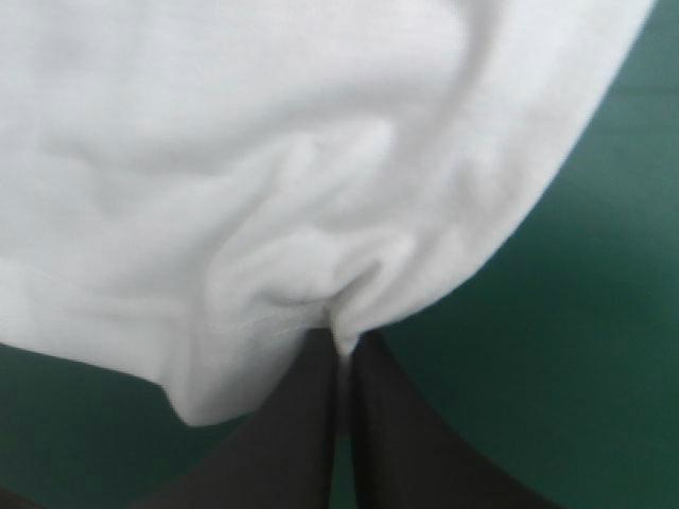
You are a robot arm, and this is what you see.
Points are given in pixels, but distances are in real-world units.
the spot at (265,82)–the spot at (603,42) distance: 2 inches
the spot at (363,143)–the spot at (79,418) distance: 4 inches
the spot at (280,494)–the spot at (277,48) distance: 3 inches
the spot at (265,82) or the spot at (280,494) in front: the spot at (280,494)
